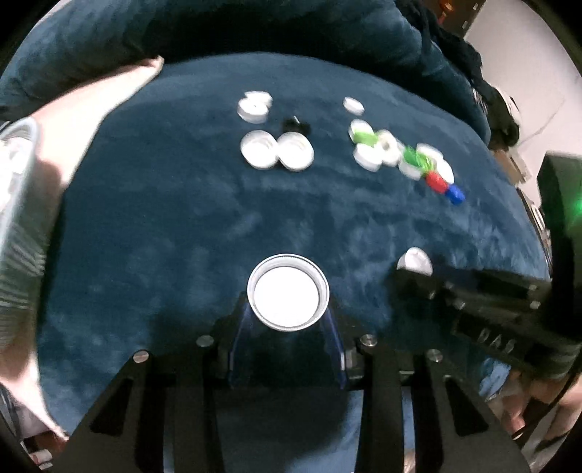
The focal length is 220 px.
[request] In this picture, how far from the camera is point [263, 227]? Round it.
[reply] 18 cm.
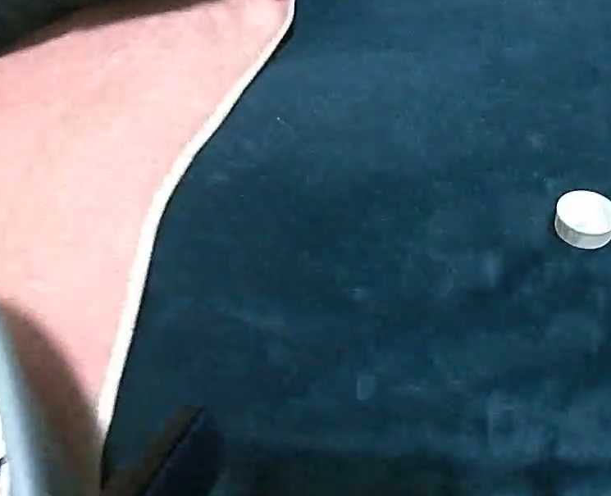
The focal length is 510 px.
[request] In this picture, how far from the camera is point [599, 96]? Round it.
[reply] 29 cm.
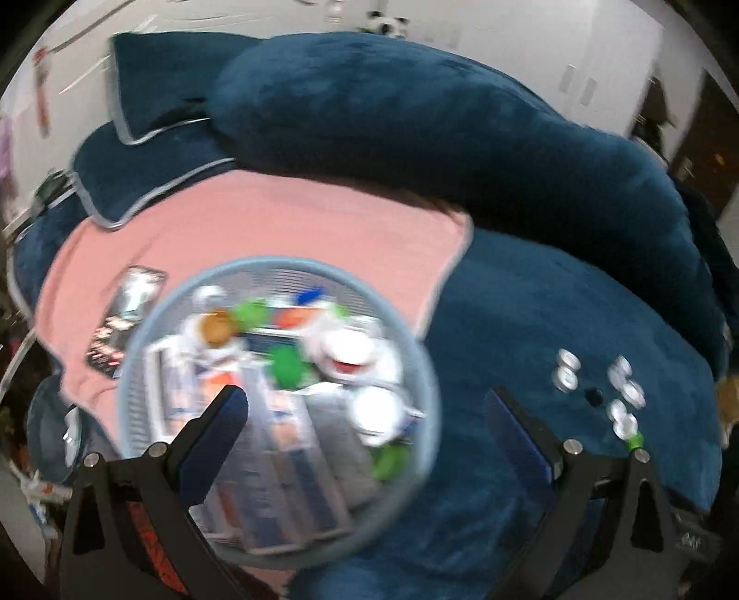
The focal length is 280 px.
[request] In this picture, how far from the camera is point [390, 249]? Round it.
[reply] 42 cm.
